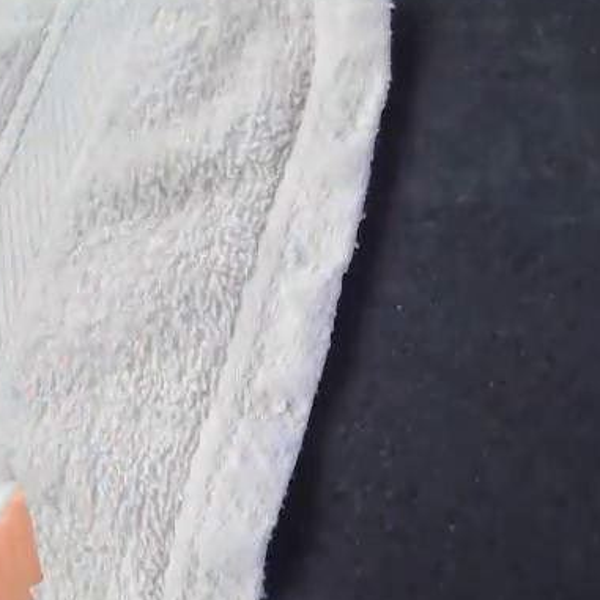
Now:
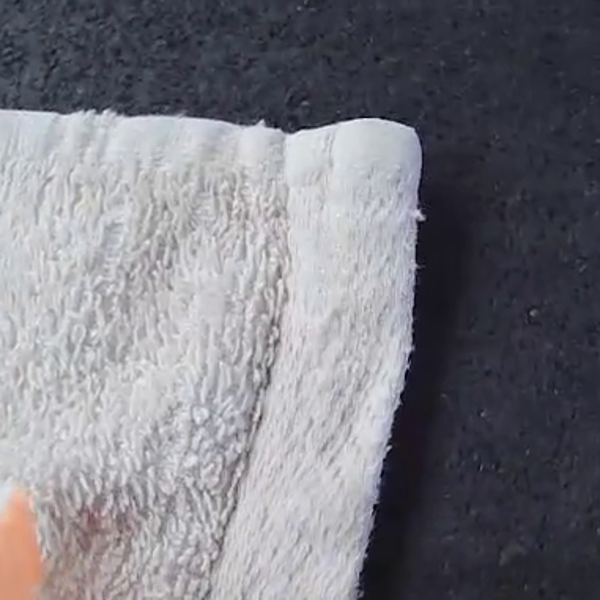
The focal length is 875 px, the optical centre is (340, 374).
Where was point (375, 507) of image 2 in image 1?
[364, 190]
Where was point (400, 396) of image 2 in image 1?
[378, 126]
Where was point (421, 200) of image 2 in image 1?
[389, 25]
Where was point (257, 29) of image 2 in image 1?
out of view
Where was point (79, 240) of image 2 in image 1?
[170, 53]
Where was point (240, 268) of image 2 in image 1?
[275, 61]
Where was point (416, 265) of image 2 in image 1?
[387, 59]
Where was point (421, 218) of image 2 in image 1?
[389, 33]
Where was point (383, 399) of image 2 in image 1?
[367, 126]
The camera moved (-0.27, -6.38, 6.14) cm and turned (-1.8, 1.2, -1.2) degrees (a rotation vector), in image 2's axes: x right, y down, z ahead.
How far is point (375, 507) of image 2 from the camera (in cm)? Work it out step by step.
Same point in image 1: (364, 190)
Lens distortion: small
With the camera's turn undone = (364, 190) rotated by (1.8, -1.2, 1.2) degrees = (350, 162)
Parallax in y = 162 − 507 = -345 px
Pixels from centre = 162 − 374 = -212 px
Depth = (focal length × move down − pixels from centre × move ahead) ÷ parallax = (875 × (-6.38) − (-212) × 6.14) ÷ (-345) = (-5582.5 − (-1301.68)) ÷ (-345) = -4280.82 ÷ (-345) = 12.4 cm
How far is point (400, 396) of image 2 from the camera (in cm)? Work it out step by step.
Same point in image 1: (378, 126)
Lens distortion: too large to triangulate
Depth ≈ 12.3 cm
